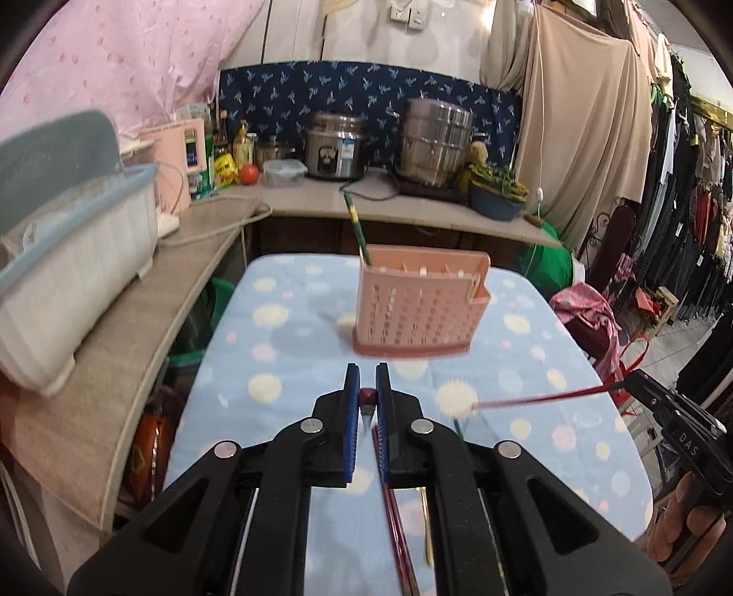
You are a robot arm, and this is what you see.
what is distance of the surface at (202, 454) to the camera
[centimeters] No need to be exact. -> 25 cm
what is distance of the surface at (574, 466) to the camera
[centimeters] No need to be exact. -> 26 cm
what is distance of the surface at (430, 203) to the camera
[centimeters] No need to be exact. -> 94 cm
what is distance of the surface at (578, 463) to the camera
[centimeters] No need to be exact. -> 26 cm
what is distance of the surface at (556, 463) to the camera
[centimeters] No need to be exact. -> 26 cm
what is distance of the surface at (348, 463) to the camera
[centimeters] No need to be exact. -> 7 cm
